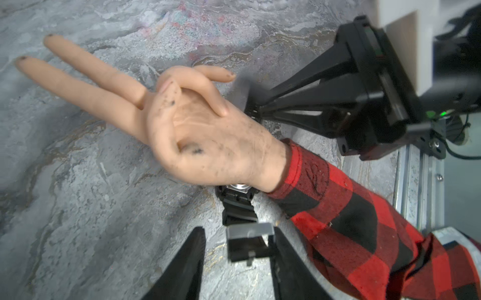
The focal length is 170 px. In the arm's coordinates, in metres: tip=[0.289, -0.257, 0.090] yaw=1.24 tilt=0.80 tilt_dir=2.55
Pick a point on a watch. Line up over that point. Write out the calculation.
Watch: at (238, 197)
Going straight down, the gripper lands at: (236, 237)
Error right in the picture ≈ 0.011 m
Error up in the picture ≈ 0.021 m
Picture right, in the arm's axes = (cos(yaw), sin(yaw)) = (cos(1.24), sin(1.24)) = (0.325, 0.946)
Picture up, in the arm's axes = (-sin(yaw), cos(yaw)) = (-0.946, 0.325)
Move = error right × picture right + error up × picture up = 0.011 × (0.325, 0.946) + 0.021 × (-0.946, 0.325) = (-0.016, 0.017) m
Goal = tip + move = (0.289, -0.257) + (-0.016, 0.017) = (0.273, -0.240) m
Distance to move = √((-0.016)² + 0.017²) = 0.023 m
Already lined up (within 0.02 m)? 0.023 ≥ 0.02, so no
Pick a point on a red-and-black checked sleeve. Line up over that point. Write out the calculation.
Red-and-black checked sleeve: at (351, 207)
Going straight down, the gripper lands at: (236, 237)
Error right in the picture ≈ 0.114 m
Error up in the picture ≈ 0.012 m
Picture right, in the arm's axes = (cos(yaw), sin(yaw)) = (cos(1.24), sin(1.24)) = (0.325, 0.946)
Picture up, in the arm's axes = (-sin(yaw), cos(yaw)) = (-0.946, 0.325)
Move = error right × picture right + error up × picture up = 0.114 × (0.325, 0.946) + 0.012 × (-0.946, 0.325) = (0.026, 0.112) m
Goal = tip + move = (0.289, -0.257) + (0.026, 0.112) = (0.315, -0.145) m
Distance to move = √(0.026² + 0.112²) = 0.115 m
Already lined up (within 0.02 m)? 0.115 ≥ 0.02, so no
